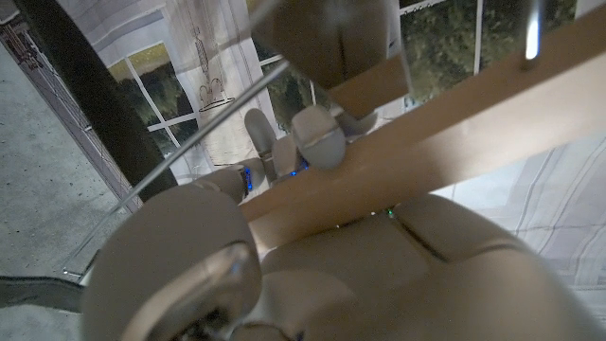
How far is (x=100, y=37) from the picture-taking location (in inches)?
15.97

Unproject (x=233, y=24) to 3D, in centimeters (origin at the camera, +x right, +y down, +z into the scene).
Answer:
(-9.8, -21.0, 31.8)

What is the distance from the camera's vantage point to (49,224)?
0.56m

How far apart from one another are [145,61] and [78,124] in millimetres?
271

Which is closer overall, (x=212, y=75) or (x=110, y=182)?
(x=212, y=75)

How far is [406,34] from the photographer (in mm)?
246

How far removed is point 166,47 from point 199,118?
4.90 inches

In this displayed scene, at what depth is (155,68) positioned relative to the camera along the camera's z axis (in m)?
0.41

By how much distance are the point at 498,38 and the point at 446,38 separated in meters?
0.05

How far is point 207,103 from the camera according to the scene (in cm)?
39.9

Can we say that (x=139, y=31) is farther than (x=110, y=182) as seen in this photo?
No

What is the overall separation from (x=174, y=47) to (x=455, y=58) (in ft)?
1.44

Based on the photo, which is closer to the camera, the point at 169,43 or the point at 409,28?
the point at 409,28

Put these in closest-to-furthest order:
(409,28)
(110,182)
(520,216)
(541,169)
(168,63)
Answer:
(409,28) < (541,169) < (520,216) < (168,63) < (110,182)

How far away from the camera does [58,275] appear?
1.885ft

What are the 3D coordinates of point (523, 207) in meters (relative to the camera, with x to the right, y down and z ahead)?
(0.358, 0.047, 0.335)

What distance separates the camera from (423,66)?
0.25m

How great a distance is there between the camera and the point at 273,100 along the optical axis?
1.137ft

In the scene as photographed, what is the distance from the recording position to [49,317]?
555 millimetres

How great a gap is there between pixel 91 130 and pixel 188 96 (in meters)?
0.30

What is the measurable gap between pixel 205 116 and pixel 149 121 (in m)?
0.16

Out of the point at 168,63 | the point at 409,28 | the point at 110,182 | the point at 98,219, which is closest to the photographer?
the point at 409,28

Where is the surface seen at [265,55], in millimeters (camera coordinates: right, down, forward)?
(-50, -168, 319)
